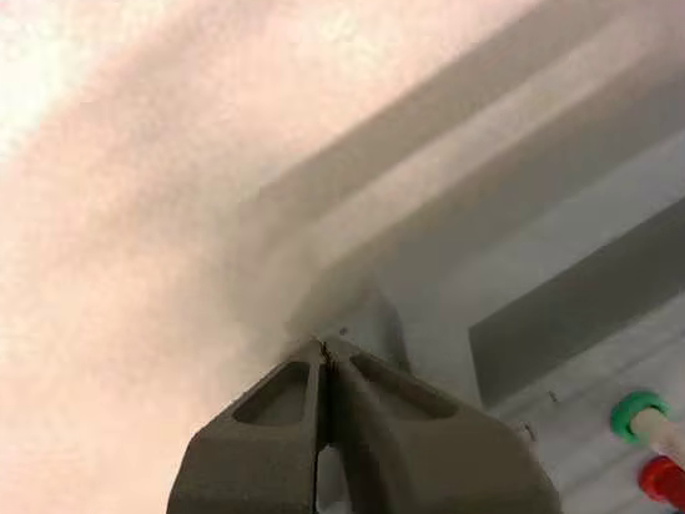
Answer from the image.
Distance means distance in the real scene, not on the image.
Operator: How far are the spot at pixel (216, 485) and the spot at pixel (457, 463) from each other? Roughly is fine.
Robot: Around 3 centimetres.
Operator: Say the depth of the spot at pixel (540, 504). Roughly is fine.
Robot: Around 7 centimetres.
Operator: How far back from the lens is the spot at pixel (509, 509)? Roughly is fine.
Robot: Around 7 centimetres.
